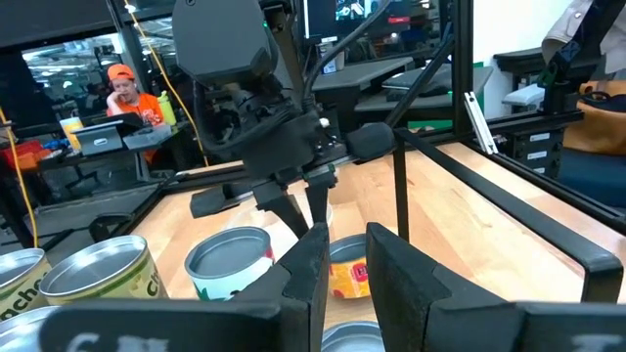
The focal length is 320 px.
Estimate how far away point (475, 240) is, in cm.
40.0
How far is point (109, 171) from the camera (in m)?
3.49
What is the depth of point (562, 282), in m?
0.32
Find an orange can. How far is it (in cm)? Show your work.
Pixel: (348, 284)
Edge pixels: (345, 238), (350, 297)
Span in the image = sqrt((350 - 345)^2 + (297 - 238)^2) = 59 px
Physical span: about 5.5 cm
Depth = focal length * physical span / span in the image = 320 * 5.5 / 59 = 29.8 cm
